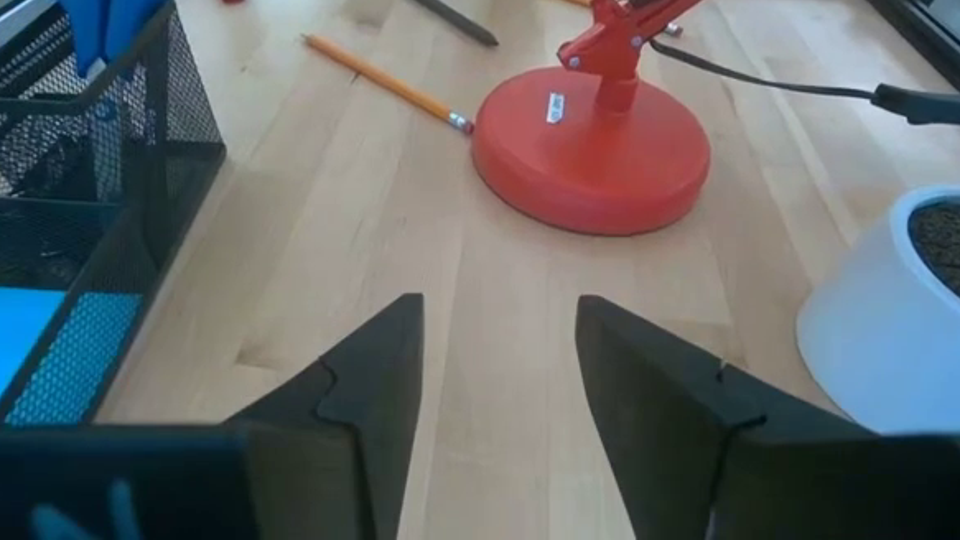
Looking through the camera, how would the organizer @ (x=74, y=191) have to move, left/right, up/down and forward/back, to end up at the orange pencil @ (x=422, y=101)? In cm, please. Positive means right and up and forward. +15.5, +7.7, +13.4
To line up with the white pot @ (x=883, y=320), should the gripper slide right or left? right
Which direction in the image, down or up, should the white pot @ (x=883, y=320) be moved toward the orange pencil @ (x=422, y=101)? up
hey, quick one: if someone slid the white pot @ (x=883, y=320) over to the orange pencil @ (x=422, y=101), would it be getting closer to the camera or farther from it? farther
